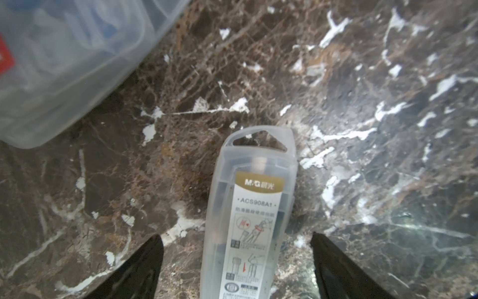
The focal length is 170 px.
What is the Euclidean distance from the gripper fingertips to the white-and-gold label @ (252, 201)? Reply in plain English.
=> Approximately 2.7 centimeters.
